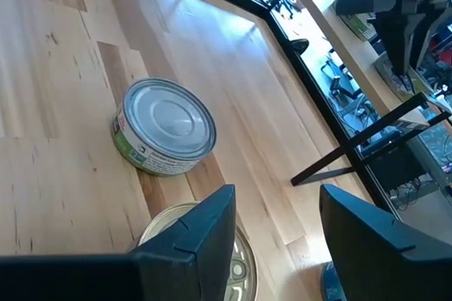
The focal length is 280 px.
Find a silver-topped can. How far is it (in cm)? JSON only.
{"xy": [165, 125], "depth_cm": 23.2}
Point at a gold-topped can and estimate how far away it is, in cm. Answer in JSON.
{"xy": [243, 282], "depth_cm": 18.7}
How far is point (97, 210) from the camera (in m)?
0.192
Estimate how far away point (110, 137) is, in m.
0.229
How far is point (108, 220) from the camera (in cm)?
19.4
